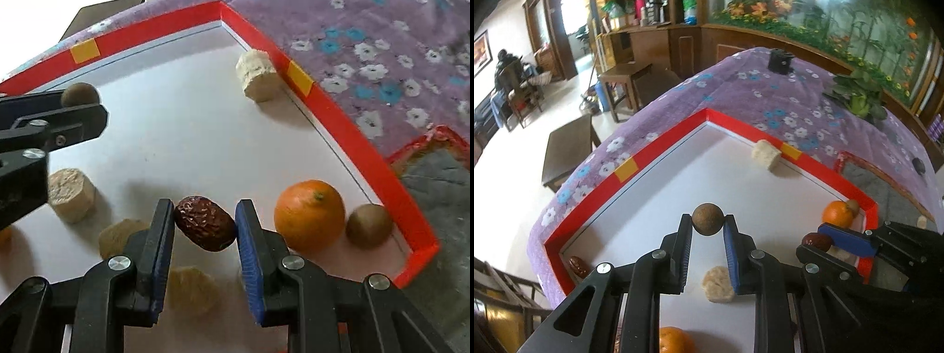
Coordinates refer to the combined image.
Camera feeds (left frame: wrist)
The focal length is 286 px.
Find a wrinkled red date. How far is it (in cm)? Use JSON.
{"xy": [205, 223], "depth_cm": 11.1}
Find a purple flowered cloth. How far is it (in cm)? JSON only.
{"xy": [382, 29], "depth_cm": 23.9}
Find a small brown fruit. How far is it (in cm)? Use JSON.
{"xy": [369, 225], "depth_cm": 11.3}
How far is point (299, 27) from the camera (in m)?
0.25
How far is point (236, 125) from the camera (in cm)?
18.3
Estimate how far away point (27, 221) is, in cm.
15.2
